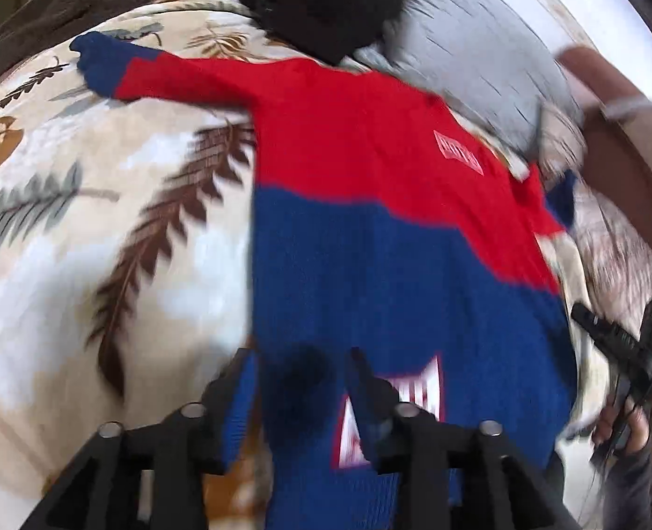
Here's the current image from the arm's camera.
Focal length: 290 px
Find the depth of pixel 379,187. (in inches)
Somewhere near 9.4 in.
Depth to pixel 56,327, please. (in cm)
Around 10.3 cm.
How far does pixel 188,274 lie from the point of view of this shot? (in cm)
About 15.0 cm.
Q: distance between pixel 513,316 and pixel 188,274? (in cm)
Estimated: 28.4 cm.
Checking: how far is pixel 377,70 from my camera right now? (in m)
Maybe 0.449 m.
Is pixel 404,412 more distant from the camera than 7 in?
no
